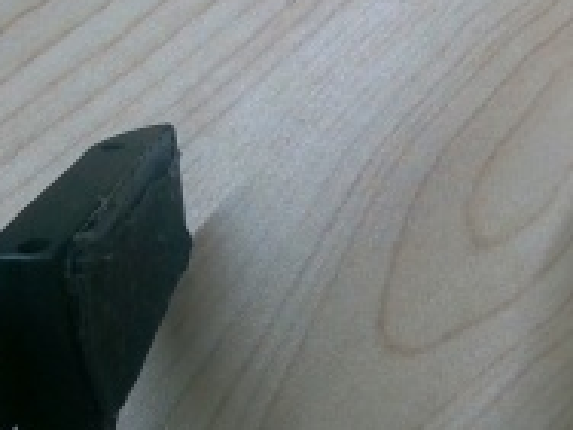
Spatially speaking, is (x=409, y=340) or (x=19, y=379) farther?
(x=409, y=340)

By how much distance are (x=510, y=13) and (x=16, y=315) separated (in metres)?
0.098

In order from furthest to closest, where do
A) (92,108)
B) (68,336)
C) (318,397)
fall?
1. (92,108)
2. (318,397)
3. (68,336)

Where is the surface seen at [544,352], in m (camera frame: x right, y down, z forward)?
(0.038, 0.020, 0.095)

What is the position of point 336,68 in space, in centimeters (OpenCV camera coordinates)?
(0.9, -2.6, 11.8)

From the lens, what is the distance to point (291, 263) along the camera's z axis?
0.344 ft

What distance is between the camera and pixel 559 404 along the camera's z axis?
9.2 centimetres

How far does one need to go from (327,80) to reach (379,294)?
4.0 centimetres

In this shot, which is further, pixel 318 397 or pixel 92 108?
pixel 92 108

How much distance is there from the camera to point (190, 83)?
0.393 feet

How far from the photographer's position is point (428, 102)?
11.4 centimetres

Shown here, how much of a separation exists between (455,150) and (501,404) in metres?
0.041

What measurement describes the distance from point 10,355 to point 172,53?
7.0 centimetres

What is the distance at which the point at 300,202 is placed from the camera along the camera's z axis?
0.109m

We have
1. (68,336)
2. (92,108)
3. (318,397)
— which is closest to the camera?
(68,336)

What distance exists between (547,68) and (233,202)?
0.199 ft

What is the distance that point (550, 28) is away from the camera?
11.7cm

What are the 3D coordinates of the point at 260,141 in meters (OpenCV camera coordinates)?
(-0.004, -0.013, 0.114)

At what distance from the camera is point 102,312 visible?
0.070 metres

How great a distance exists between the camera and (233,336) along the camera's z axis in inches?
3.99

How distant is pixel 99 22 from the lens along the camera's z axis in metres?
0.127
